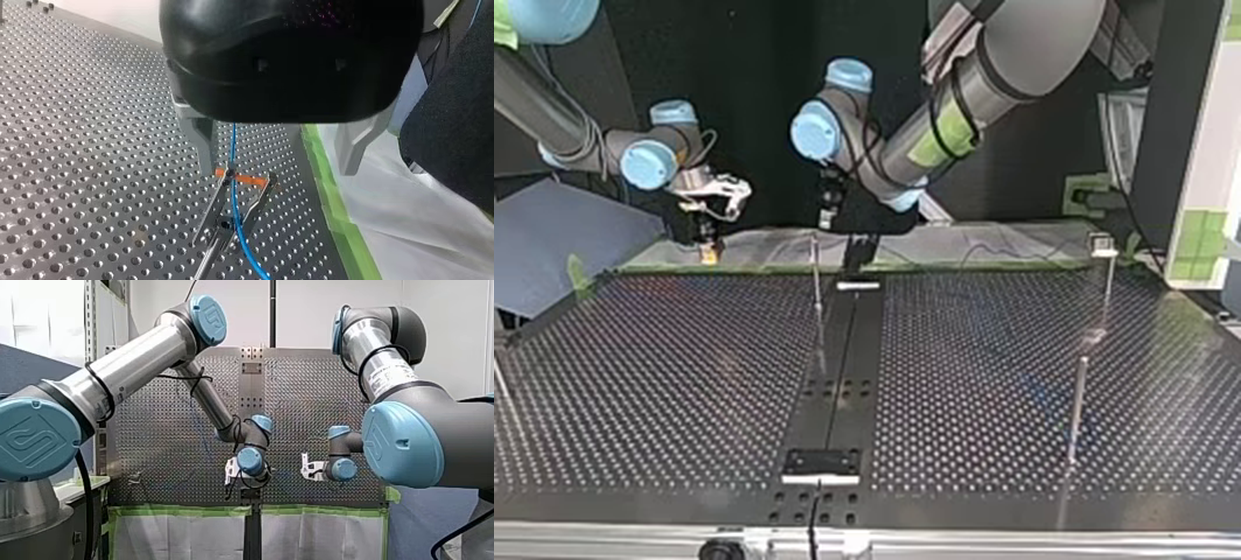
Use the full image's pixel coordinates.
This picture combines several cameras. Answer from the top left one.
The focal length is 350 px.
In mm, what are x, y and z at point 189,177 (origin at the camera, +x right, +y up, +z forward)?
(-77, -34, 443)

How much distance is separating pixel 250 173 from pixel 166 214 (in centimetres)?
15.7

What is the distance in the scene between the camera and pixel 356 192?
0.59 meters

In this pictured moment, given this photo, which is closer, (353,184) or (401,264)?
(401,264)

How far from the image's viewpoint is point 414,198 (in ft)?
2.22

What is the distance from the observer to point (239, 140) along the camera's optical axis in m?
0.57

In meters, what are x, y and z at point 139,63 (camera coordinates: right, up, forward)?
(-0.208, 0.162, 0.659)

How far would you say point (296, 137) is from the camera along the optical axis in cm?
65.7

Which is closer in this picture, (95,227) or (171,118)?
(95,227)

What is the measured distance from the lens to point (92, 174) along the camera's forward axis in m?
0.39

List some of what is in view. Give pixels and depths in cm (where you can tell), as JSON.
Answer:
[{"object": "blue cable", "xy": [233, 205]}, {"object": "forked clip", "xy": [256, 205], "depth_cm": 20.9}]

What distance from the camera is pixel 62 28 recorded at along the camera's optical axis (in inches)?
25.74

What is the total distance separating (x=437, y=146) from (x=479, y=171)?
0.10 metres

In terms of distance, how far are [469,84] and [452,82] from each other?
4.1 centimetres

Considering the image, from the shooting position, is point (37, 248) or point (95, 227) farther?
point (95, 227)

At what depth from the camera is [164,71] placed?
672 mm

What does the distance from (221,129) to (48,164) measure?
0.26 m

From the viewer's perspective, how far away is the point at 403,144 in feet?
2.88
